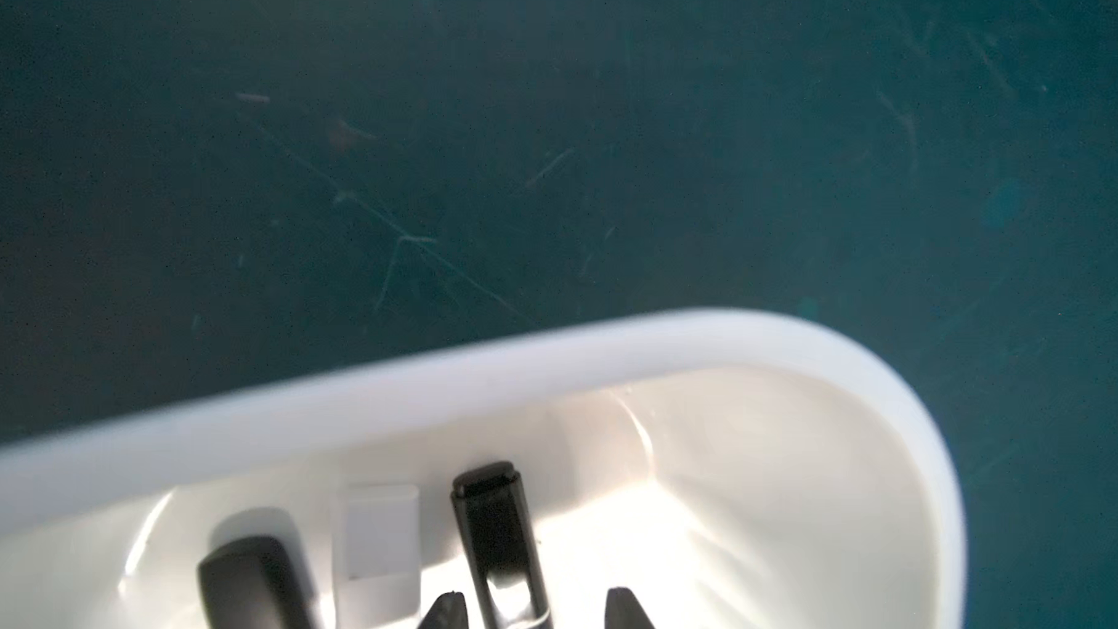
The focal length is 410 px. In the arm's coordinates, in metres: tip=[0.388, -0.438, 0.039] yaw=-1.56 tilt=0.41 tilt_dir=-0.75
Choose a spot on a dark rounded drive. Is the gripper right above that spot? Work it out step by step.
Dark rounded drive: pixel (248, 594)
Where the gripper would land: (528, 550)
Error right in the picture ≈ -0.062 m
Error up in the picture ≈ 0.003 m
Picture right, in the arm's axes = (cos(yaw), sin(yaw)) = (cos(-1.56), sin(-1.56)) = (0.011, -1.000)
Picture up, in the arm's axes = (-sin(yaw), cos(yaw)) = (1.000, 0.011)
Move = error right × picture right + error up × picture up = -0.062 × (0.011, -1.000) + 0.003 × (1.000, 0.011) = (0.002, 0.062) m
New position = tip + move = (0.388, -0.438) + (0.002, 0.062) = (0.390, -0.376) m
Distance to move = √(0.002² + 0.062²) = 0.062 m
Lined up (within 0.02 m)? 0.062 ≥ 0.02, so no
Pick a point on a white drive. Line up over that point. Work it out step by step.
White drive: pixel (380, 538)
Where the gripper would land: (528, 550)
Error right in the picture ≈ -0.035 m
Error up in the picture ≈ 0.009 m
Picture right, in the arm's axes = (cos(yaw), sin(yaw)) = (cos(-1.56), sin(-1.56)) = (0.011, -1.000)
Picture up, in the arm's axes = (-sin(yaw), cos(yaw)) = (1.000, 0.011)
Move = error right × picture right + error up × picture up = -0.035 × (0.011, -1.000) + 0.009 × (1.000, 0.011) = (0.009, 0.035) m
New position = tip + move = (0.388, -0.438) + (0.009, 0.035) = (0.397, -0.403) m
Distance to move = √(0.009² + 0.035²) = 0.036 m
Lined up before the move (within 0.02 m)? 0.036 ≥ 0.02, so no
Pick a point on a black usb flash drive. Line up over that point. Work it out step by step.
Black usb flash drive: pixel (501, 557)
Where the gripper would land: (528, 550)
Error right in the picture ≈ -0.007 m
Error up in the picture ≈ 0.000 m
Picture right, in the arm's axes = (cos(yaw), sin(yaw)) = (cos(-1.56), sin(-1.56)) = (0.011, -1.000)
Picture up, in the arm's axes = (-sin(yaw), cos(yaw)) = (1.000, 0.011)
Move = error right × picture right + error up × picture up = -0.007 × (0.011, -1.000) + 0.000 × (1.000, 0.011) = (0.000, 0.007) m
New position = tip + move = (0.388, -0.438) + (0.000, 0.007) = (0.388, -0.431) m
Distance to move = √(0.000² + 0.007²) = 0.007 m
Lined up before the move (within 0.02 m)? 0.007 < 0.02, so yes
